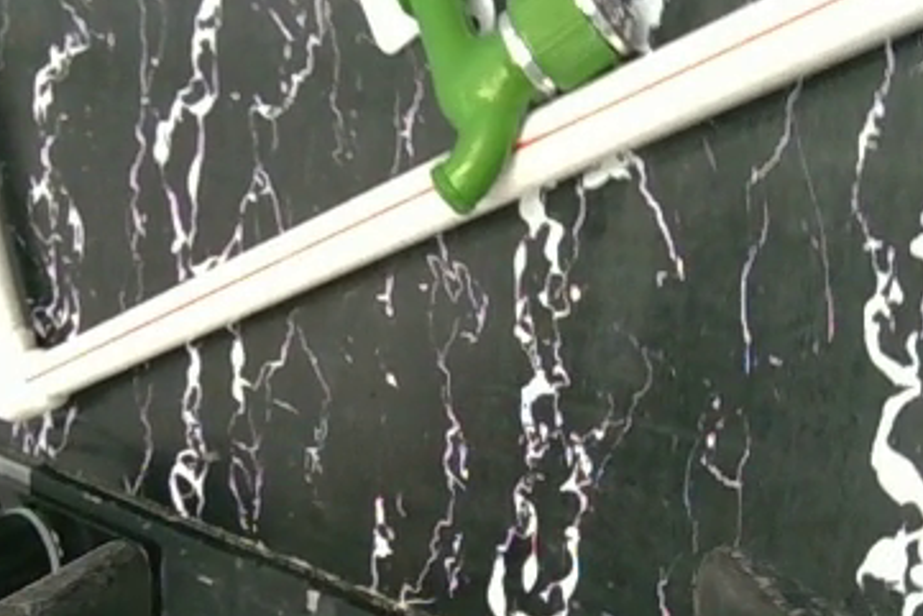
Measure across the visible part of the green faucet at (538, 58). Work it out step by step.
Actual size ≈ 7.0 cm
Edges: (434, 79), (634, 40)
Apparent size = √((634 - 434)² + (79 - 40)²) = 204 px
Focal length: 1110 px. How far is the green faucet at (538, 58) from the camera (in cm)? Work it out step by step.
Depth = focal length × actual size / apparent size = 1110 × 7.0 / 204 = 38.1 cm
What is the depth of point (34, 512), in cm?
63.3
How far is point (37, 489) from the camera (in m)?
0.648
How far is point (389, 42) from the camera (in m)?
0.433
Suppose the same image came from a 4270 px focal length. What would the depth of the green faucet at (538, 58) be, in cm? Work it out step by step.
Depth = focal length × actual size / apparent size = 4270 × 7.0 / 204 = 146.5 cm
